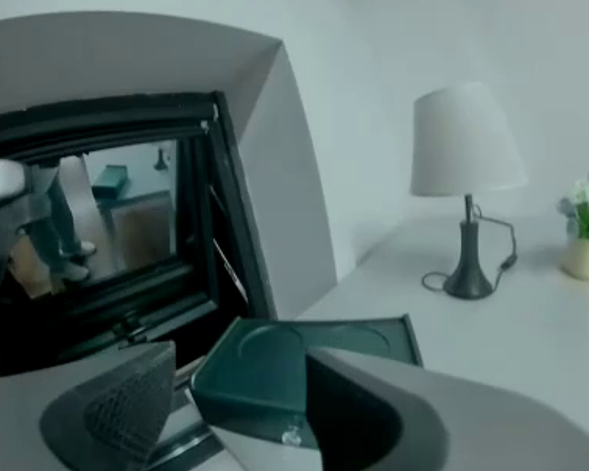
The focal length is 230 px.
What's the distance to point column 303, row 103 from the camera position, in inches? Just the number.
19.5

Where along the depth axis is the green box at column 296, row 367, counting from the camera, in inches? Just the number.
9.6

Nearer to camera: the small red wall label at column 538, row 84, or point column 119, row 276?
not in the image

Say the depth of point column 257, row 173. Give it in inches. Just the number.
26.2

